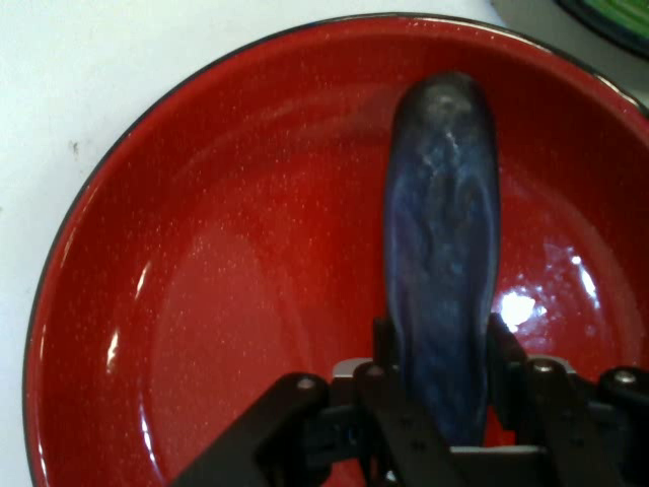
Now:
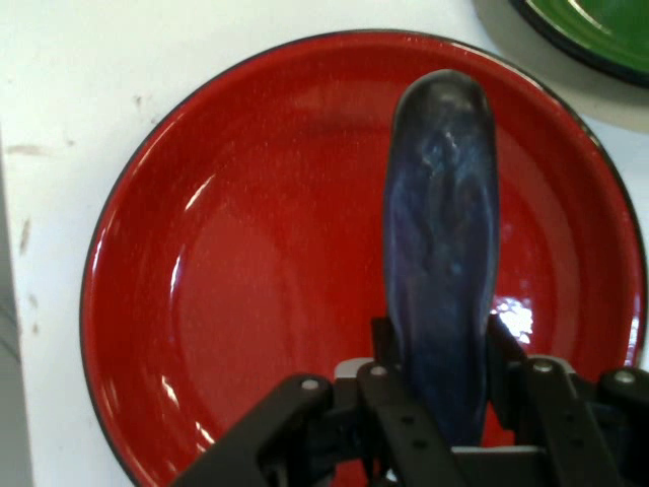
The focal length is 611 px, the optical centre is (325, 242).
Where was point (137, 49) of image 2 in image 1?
[64, 82]
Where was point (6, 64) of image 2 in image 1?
out of view
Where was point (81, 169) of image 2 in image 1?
[12, 244]
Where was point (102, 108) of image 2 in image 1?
[30, 161]
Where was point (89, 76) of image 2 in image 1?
[9, 122]
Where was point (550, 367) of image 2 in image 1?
on the gripper
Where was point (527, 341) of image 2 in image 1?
hidden
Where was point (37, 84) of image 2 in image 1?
out of view
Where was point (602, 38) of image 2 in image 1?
out of view
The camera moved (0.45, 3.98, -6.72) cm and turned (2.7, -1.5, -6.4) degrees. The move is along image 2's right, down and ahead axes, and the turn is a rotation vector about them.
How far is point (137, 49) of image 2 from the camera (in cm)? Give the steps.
Same point in image 1: (64, 82)
Lens distortion: small
With the camera's turn undone = (64, 82) rotated by (-2.7, 1.5, 6.4) degrees = (103, 87)
Disparity in y = 87 - 49 = 38 px
Pixels from centre = 87 - 242 = -155 px
Depth = (focal length × move down - pixels from centre × move ahead) / disparity = (611 × 3.98 - (-155) × (-6.72)) / 38 = (2431.78 - 1041.6) / 38 = 1390.18 / 38 = 36.6 cm
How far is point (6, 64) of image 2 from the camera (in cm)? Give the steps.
Same point in image 1: out of view, so can't triangulate
Estimated depth ≈ 38.1 cm
